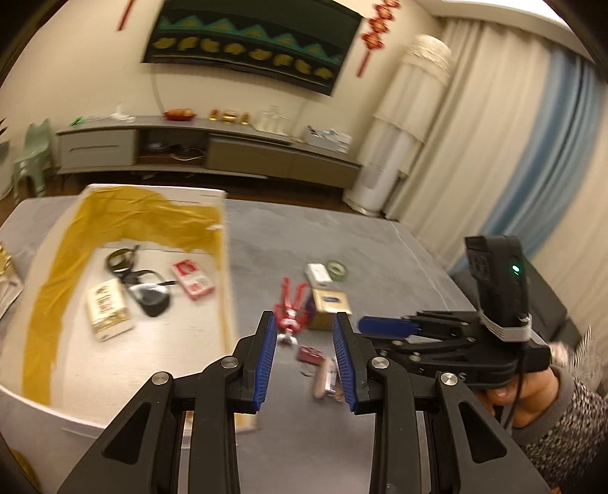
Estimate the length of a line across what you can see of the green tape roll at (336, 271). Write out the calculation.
Actual size ≈ 5.0 cm
Edge pixels: (331, 260), (343, 281)
Apparent size = √((343 - 331)² + (281 - 260)²) = 24 px
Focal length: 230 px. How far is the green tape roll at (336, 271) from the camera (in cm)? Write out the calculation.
Distance from the camera = focal length · actual size / apparent size = 230 · 5.0 / 24 = 47.9 cm
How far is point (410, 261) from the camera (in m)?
0.628
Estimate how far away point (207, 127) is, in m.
1.189
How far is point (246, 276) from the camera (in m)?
0.377
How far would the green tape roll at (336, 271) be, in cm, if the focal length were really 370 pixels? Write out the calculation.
Distance from the camera = focal length · actual size / apparent size = 370 · 5.0 / 24 = 77.1 cm
